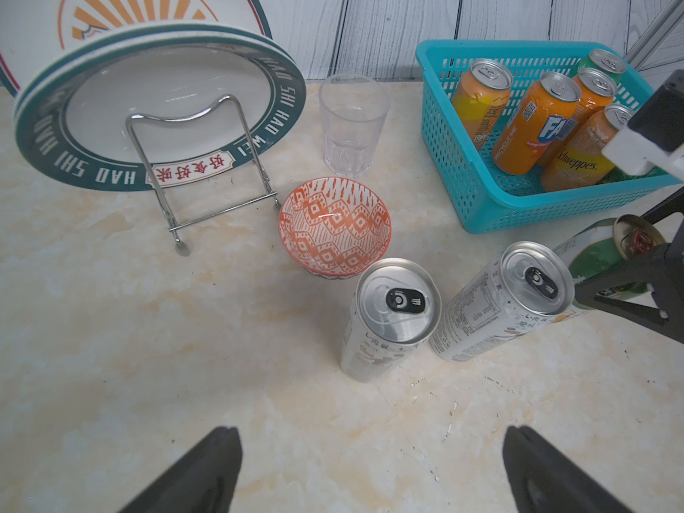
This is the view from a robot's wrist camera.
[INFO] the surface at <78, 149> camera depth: 22.7 cm.
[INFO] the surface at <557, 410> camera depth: 27.9 cm.
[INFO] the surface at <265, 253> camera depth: 33.4 cm.
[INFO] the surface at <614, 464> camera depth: 25.8 cm.
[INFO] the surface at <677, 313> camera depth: 15.9 cm.
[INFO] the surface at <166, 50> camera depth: 19.0 cm.
